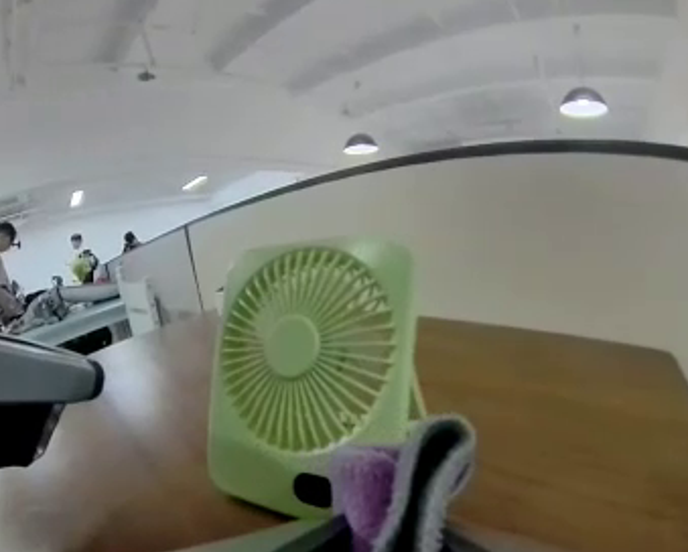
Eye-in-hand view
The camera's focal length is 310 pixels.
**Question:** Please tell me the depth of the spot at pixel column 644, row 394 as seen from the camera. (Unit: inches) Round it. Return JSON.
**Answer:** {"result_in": 8}

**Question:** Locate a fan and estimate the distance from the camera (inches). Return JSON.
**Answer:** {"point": [309, 372], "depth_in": 6}

